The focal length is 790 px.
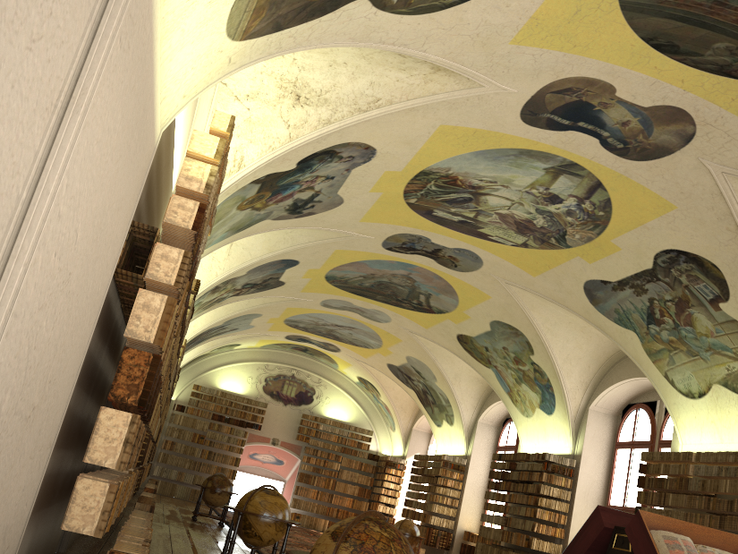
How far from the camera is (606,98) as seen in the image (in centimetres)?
1093

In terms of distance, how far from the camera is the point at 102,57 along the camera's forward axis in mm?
3961

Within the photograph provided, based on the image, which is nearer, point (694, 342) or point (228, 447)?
point (694, 342)

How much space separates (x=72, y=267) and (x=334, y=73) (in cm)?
659

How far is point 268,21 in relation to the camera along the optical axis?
23.8 feet

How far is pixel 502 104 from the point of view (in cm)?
1145

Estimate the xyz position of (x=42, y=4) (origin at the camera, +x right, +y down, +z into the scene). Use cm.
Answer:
(-126, -105, 309)

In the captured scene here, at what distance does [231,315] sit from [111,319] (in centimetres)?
1792

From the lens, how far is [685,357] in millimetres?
15831

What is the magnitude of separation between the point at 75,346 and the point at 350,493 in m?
31.3

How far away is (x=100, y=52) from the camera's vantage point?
13.0 feet

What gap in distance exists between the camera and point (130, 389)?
7096 mm

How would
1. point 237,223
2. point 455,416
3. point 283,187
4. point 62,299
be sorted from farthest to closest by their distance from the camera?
point 455,416
point 237,223
point 283,187
point 62,299

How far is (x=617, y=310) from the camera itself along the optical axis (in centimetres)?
1679

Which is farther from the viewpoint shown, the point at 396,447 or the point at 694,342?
the point at 396,447

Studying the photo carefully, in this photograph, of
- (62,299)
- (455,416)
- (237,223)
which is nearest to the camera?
(62,299)

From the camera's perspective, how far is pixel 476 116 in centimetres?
1189

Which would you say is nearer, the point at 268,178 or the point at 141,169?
the point at 141,169

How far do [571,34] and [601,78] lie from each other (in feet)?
3.81

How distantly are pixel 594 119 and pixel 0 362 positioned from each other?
31.6 ft

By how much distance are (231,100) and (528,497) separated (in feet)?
46.4

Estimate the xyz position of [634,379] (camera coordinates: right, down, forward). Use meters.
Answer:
(6.53, 2.51, 19.37)

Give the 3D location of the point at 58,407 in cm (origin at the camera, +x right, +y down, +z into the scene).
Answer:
(-236, 99, 610)
